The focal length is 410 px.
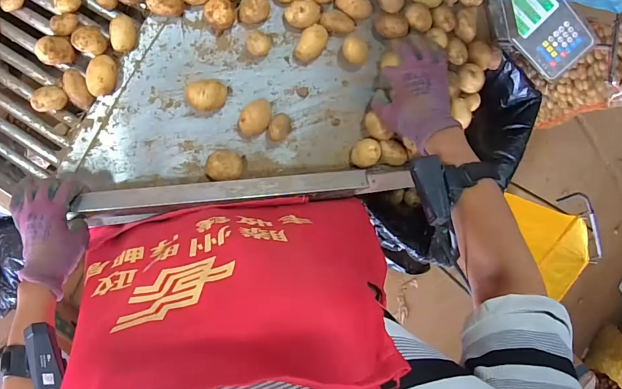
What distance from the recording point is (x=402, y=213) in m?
0.757

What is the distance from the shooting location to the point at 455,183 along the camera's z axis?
41.9 cm

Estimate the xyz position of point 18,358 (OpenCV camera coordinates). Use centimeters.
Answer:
(-27.9, 16.9, 30.6)

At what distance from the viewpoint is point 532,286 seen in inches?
13.69

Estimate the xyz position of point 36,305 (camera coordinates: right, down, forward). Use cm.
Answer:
(-28.9, 12.5, 35.8)

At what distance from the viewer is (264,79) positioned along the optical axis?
0.535 meters

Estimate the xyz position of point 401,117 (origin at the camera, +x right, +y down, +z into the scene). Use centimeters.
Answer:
(11.5, -9.4, 50.0)

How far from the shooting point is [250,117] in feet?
1.677

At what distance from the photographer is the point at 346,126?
58.0 centimetres

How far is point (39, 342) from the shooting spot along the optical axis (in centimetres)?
30.6

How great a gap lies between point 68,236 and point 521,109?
85.6 centimetres

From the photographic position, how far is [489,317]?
0.293m

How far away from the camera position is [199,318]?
24.3 centimetres
